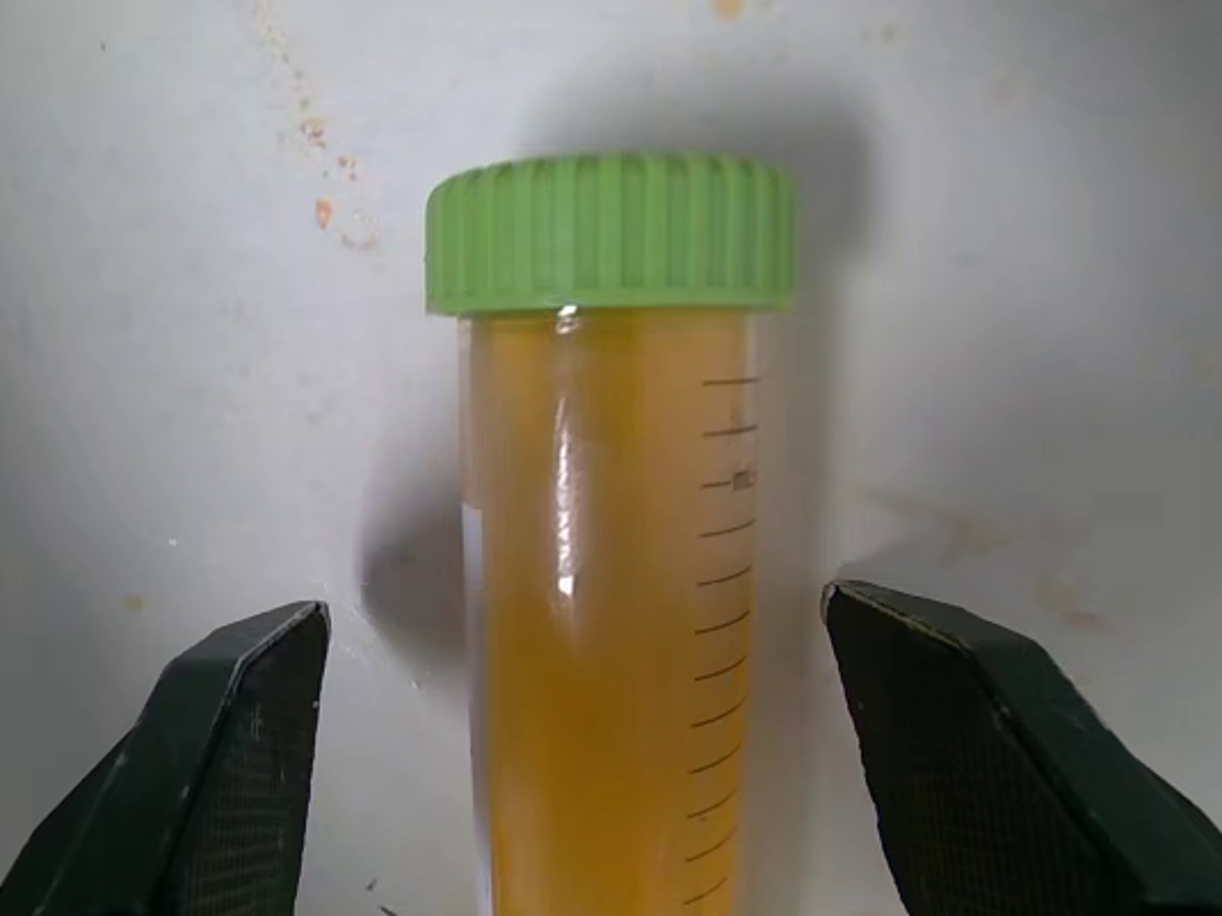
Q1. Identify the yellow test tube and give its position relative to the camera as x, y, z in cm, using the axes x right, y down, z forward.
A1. 0.9, -2.1, 7.2

